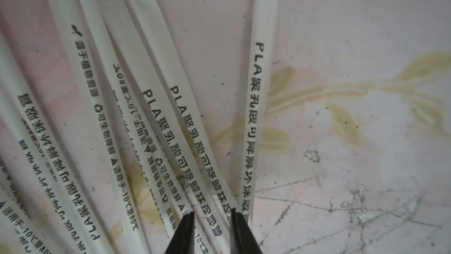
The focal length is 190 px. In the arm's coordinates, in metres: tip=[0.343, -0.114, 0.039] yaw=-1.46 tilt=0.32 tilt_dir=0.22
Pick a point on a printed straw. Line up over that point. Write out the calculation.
Printed straw: pixel (211, 184)
Where the gripper would land: (215, 201)
Gap right in the picture ≈ -0.002 m
Gap up in the picture ≈ 0.010 m
Picture right, in the arm's axes = (cos(yaw), sin(yaw)) = (cos(-1.46), sin(-1.46)) = (0.111, -0.994)
Picture up, in the arm's axes = (-sin(yaw), cos(yaw)) = (0.994, 0.111)
Move = gap right × picture right + gap up × picture up = -0.002 × (0.111, -0.994) + 0.010 × (0.994, 0.111) = (0.010, 0.003) m
Target = tip + move = (0.343, -0.114) + (0.010, 0.003) = (0.353, -0.111) m
Distance to move = √(0.010² + 0.003²) = 0.010 m
Lined up before moving (within 0.02 m)? 0.010 < 0.02, so yes
